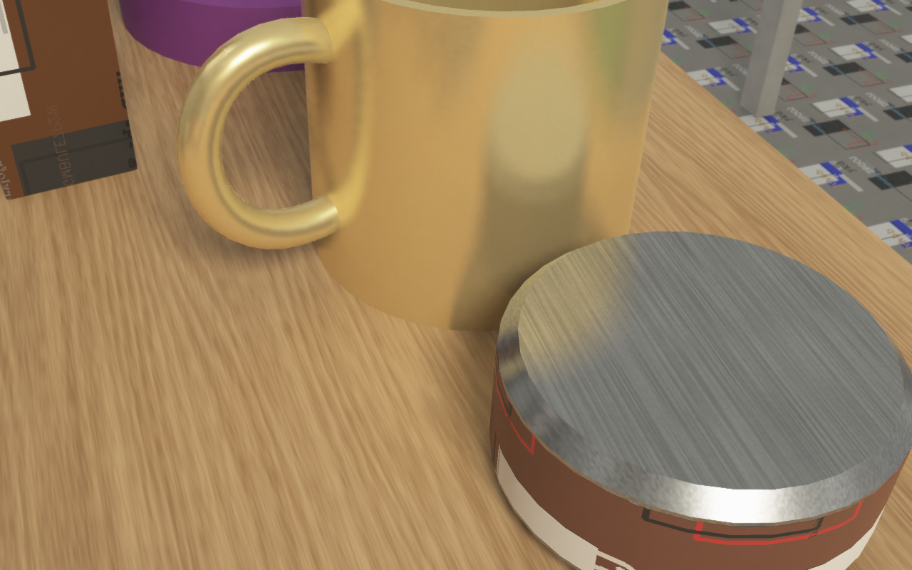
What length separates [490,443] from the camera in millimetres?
230

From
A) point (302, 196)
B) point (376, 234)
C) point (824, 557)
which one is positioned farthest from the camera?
point (302, 196)

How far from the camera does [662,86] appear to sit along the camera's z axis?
372 millimetres

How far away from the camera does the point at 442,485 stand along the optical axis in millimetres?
228

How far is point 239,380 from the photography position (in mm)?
250

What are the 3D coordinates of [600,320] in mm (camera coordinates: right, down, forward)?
(30, 7, 218)

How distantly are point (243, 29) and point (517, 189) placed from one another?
160 millimetres

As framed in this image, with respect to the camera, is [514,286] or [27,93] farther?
[27,93]

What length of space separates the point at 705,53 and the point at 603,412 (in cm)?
199.1

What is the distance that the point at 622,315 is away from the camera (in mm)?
220

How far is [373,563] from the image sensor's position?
211 mm

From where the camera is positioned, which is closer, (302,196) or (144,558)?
(144,558)

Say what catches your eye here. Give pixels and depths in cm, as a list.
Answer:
- can (696, 408): 19.9 cm

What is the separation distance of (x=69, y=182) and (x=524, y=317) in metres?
0.161

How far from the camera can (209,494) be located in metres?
0.223

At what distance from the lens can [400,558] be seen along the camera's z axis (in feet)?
0.697

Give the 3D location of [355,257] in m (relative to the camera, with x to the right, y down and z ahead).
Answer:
(-0.025, -0.007, 0.267)
